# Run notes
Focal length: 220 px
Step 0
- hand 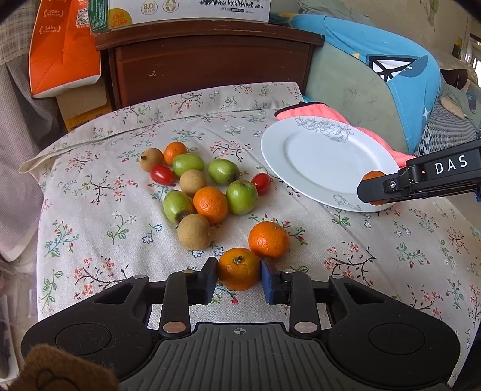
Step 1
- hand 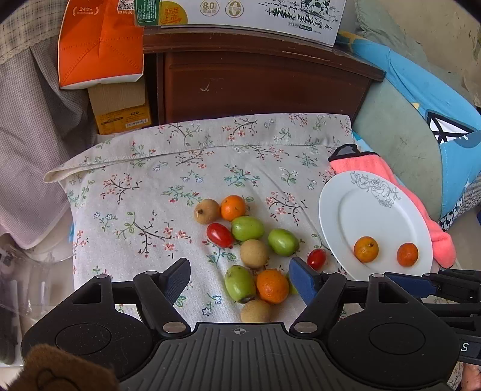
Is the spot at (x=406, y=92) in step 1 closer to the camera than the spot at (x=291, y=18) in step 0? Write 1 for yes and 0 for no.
1
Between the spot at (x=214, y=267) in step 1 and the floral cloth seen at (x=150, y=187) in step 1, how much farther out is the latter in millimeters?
around 56 millimeters
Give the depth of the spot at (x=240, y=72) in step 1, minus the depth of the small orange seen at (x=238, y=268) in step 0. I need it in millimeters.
176 millimeters
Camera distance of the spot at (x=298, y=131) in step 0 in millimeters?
around 324 millimeters
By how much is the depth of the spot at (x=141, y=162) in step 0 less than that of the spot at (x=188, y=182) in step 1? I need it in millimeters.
50 millimeters
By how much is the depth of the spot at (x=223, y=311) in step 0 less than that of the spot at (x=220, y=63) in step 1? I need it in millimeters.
139 millimeters
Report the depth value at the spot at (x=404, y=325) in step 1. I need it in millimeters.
around 49 millimeters
